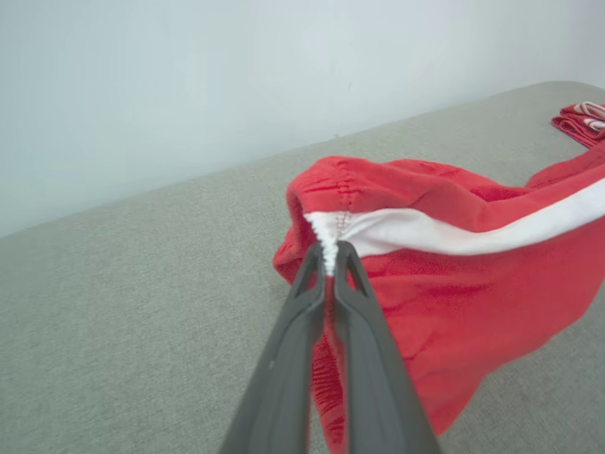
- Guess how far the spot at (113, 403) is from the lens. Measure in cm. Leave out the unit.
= 19.5
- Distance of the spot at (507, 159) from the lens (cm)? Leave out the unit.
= 32.1
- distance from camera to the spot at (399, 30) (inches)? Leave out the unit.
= 19.6
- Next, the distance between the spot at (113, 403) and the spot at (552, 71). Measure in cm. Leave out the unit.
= 102.6
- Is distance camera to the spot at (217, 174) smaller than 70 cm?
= Yep.
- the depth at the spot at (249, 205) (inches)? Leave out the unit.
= 12.1
